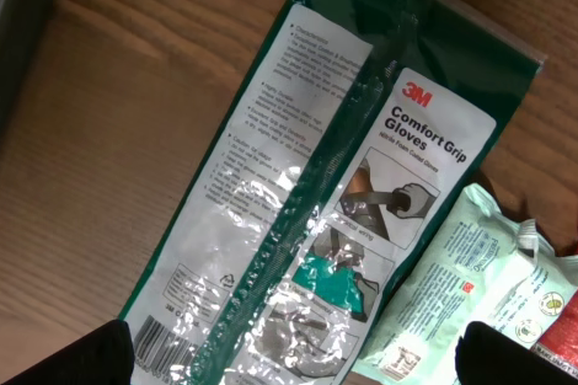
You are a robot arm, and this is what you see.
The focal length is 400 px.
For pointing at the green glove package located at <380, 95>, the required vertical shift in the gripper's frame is up.
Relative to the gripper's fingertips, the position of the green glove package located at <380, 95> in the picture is higher.
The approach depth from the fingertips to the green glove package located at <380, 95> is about 5.7 inches.
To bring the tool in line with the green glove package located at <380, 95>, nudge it right.
